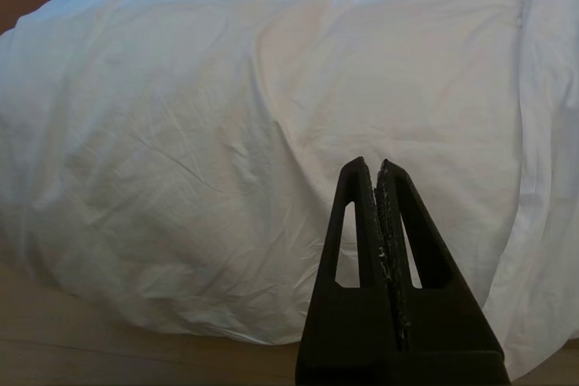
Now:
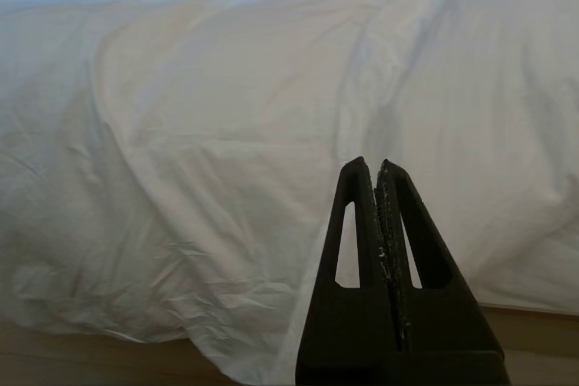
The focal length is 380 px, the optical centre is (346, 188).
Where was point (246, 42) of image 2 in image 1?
[398, 40]
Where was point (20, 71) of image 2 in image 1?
[175, 68]
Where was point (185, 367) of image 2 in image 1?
[278, 367]
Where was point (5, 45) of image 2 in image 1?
[155, 42]
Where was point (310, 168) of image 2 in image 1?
[493, 169]
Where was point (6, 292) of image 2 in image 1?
[130, 290]
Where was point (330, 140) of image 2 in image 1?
[513, 141]
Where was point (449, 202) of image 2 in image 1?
out of view
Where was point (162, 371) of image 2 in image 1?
[255, 371]
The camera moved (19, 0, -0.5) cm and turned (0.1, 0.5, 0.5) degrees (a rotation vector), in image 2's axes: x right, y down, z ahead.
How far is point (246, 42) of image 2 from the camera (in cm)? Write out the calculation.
In image 1: (398, 40)
Lens distortion: small
Corrected for the turn = (398, 40) rotated by (-0.1, -0.5, -0.5) degrees = (393, 40)
Shift in x = 393 - 246 = 147 px
Pixels from centre = 393 - 346 = 47 px
Depth = (focal length · move right - pixels from centre · move ahead) / shift = (380 · 19 - 47 · (-0.5)) / 147 = (7220 - (-23.5)) / 147 = 7243.5 / 147 = 49.3 cm
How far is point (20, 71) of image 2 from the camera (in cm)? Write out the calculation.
In image 1: (175, 68)
Lens distortion: small
Corrected for the turn = (175, 68) rotated by (-0.1, -0.5, -0.5) degrees = (170, 70)
Shift in x = 170 - 20 = 150 px
Pixels from centre = 170 - 346 = -176 px
Depth = (focal length · move right - pixels from centre · move ahead) / shift = (380 · 19 - (-176) · (-0.5)) / 150 = (7220 - 88) / 150 = 7132 / 150 = 47.5 cm
